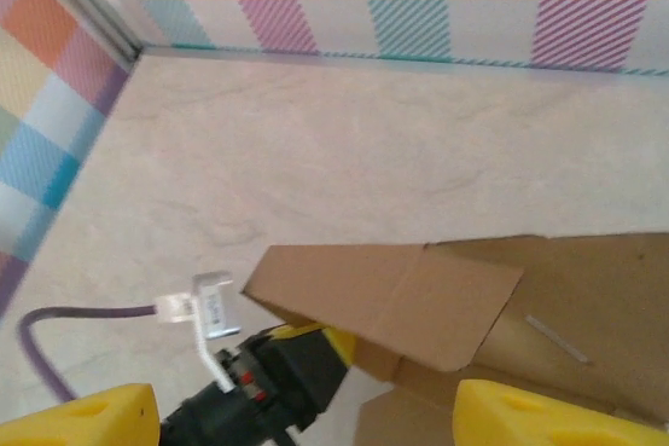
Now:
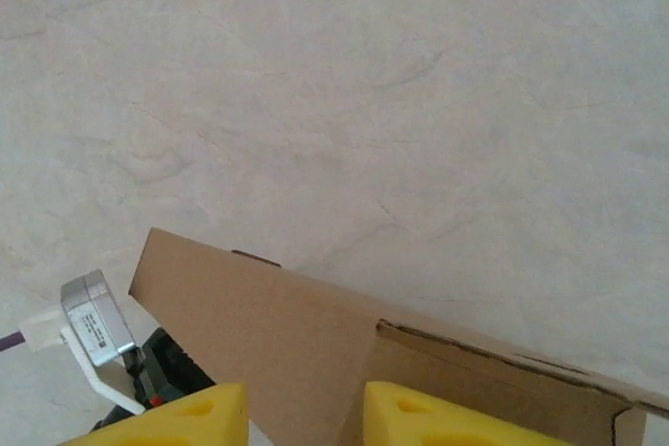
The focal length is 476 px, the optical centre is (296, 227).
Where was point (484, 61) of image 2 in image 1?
[516, 181]
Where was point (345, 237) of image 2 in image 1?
hidden
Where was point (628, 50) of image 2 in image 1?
[636, 186]
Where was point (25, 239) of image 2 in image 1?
[110, 280]
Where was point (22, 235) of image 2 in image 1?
[108, 276]
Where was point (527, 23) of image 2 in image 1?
[553, 156]
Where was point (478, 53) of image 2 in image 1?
[512, 175]
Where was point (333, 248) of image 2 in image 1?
hidden
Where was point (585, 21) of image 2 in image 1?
[600, 159]
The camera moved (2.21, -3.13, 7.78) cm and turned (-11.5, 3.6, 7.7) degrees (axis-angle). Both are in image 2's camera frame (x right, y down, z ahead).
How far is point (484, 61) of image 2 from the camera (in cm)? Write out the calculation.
Match in image 1: (516, 181)
Lens distortion: small
Corrected for the turn = (516, 181) rotated by (11.5, -3.6, -7.7) degrees = (475, 56)
Disparity in x = 475 − 484 = -9 px, too small to triangulate
Depth ≈ 38.3 cm
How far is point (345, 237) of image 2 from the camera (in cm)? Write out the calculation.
Match in image 1: hidden, so can't triangulate
Depth ≈ 39.5 cm
